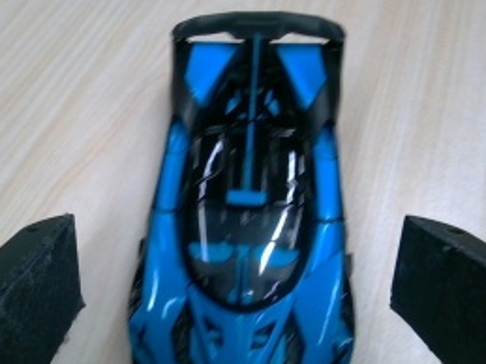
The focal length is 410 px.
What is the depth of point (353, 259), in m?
0.148
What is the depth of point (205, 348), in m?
0.118
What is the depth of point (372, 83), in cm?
18.6
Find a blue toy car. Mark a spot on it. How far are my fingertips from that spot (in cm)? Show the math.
Where the fingertips would meet: at (235, 237), depth ≈ 11.4 cm
Blue toy car: at (241, 303), depth ≈ 12.0 cm
Ahead = object depth - fingertip depth = 12.0 - 11.4 = 0.6 cm
Right of the fingertips ≈ 0.2 cm
Down from the fingertips ≈ 2.0 cm
Straight-line distance = √(ahead² + right² + down²) = √(0.6² + 0.2² + 2.0²) = 2.1 cm
